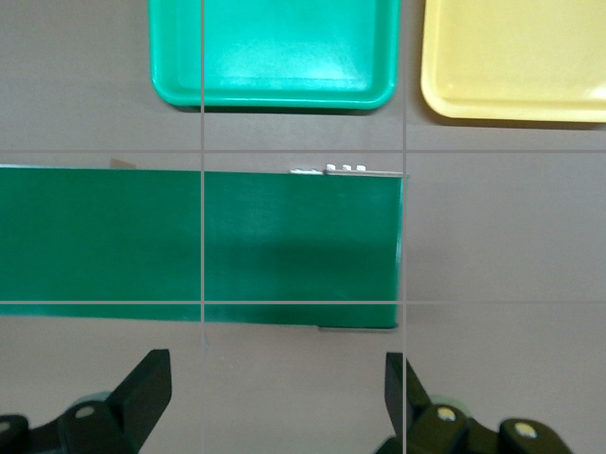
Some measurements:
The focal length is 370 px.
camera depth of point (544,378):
45 cm
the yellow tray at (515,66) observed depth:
39 cm
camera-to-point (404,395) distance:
12 cm
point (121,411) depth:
11 cm
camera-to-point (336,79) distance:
40 cm
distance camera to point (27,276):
36 cm
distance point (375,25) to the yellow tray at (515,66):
16 cm
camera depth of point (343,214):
35 cm
